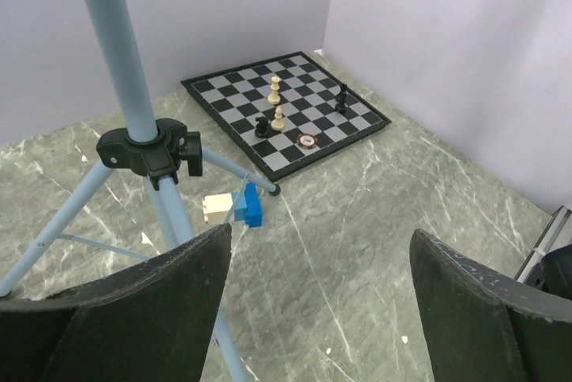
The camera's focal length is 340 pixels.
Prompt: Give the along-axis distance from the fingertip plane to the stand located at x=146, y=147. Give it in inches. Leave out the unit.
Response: 3.7

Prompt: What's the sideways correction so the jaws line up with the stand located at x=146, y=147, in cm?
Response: 12.7 to the left

